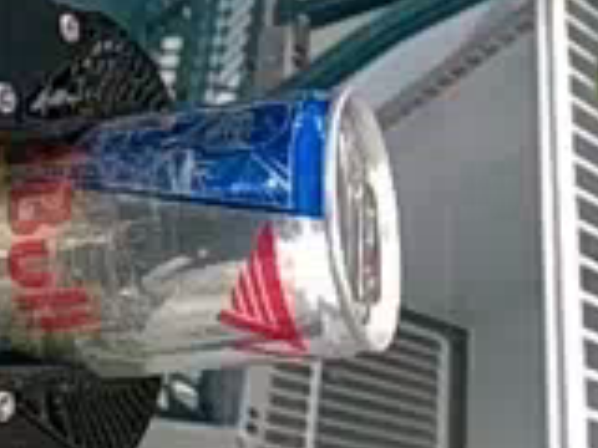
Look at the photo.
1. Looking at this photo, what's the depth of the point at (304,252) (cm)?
14.2 centimeters from the camera.
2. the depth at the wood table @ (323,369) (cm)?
I can't see the wood table here.
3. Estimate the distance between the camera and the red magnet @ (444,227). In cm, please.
There isn't a red magnet in this view.
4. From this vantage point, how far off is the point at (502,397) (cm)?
About 84.2 centimeters.
